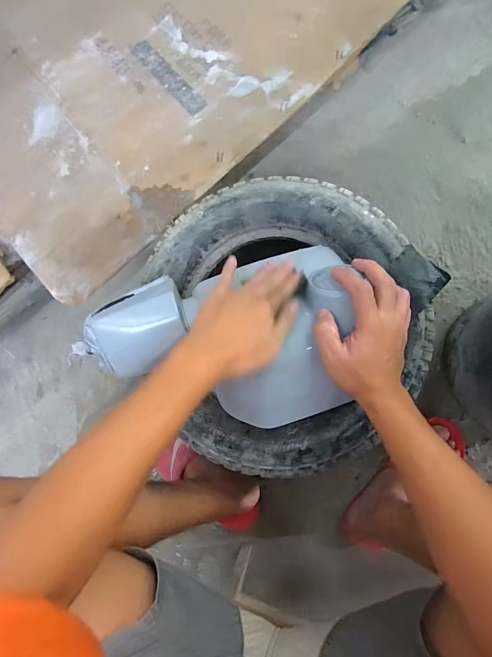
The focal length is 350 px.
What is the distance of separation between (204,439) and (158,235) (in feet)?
1.07

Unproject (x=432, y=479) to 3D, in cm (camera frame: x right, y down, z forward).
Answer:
(16.5, 13.3, 30.8)

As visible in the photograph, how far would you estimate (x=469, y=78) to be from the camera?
67.3cm

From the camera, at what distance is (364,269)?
387 millimetres

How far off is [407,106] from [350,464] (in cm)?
71.2

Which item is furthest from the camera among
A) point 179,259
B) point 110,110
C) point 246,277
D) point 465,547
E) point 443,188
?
point 443,188

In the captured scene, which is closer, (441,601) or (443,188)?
(441,601)

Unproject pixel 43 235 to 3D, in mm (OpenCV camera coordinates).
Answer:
(-327, -149, 562)

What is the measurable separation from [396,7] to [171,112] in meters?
0.37

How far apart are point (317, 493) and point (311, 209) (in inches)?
20.54

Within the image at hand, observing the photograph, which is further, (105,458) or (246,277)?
(246,277)

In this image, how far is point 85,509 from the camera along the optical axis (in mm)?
251

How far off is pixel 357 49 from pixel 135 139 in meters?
0.37

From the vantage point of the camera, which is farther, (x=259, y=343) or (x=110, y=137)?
(x=110, y=137)

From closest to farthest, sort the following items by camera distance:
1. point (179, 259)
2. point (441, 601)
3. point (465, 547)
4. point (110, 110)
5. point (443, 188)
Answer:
point (465, 547), point (441, 601), point (179, 259), point (110, 110), point (443, 188)

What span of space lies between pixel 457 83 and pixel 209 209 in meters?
0.58

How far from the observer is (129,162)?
1.832ft

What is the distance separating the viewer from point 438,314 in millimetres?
658

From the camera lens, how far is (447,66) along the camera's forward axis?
681 mm

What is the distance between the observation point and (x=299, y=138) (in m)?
0.72

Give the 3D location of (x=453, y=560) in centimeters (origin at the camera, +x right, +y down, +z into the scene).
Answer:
(16.3, 18.3, 27.4)

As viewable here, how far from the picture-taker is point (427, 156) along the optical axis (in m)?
0.69

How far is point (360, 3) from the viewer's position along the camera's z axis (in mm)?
532
